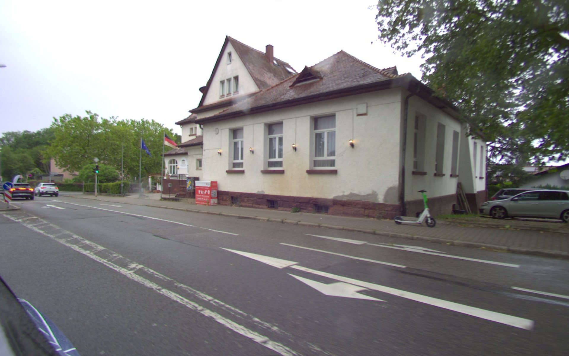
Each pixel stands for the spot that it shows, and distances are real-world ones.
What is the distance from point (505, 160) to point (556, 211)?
75.5 feet

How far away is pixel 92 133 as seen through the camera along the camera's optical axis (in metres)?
39.6

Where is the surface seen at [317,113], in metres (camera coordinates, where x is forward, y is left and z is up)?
(13.24, -1.69, 2.74)

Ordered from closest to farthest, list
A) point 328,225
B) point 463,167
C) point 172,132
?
point 328,225
point 463,167
point 172,132

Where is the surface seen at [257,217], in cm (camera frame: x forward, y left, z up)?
(1243, 95, -165)

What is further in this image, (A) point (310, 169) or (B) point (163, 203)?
(B) point (163, 203)

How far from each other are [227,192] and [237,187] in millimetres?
917

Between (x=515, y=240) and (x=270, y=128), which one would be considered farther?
(x=270, y=128)

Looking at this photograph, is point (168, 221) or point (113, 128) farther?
point (113, 128)

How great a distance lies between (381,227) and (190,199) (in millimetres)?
14631

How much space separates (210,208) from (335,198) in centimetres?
748

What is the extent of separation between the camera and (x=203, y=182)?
60.0 feet

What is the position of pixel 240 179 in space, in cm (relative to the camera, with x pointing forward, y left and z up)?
(1686, 225, -14)

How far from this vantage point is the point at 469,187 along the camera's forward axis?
1723 cm

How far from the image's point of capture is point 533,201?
13477mm

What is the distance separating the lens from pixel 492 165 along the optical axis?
93.7ft

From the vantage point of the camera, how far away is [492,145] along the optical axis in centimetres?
2913

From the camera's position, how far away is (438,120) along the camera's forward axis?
14155 millimetres

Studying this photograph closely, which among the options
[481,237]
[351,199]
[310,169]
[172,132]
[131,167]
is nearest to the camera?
[481,237]

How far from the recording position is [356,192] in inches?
472

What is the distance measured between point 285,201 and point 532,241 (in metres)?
9.42

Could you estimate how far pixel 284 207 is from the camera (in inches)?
573

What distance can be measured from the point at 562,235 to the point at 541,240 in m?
1.00
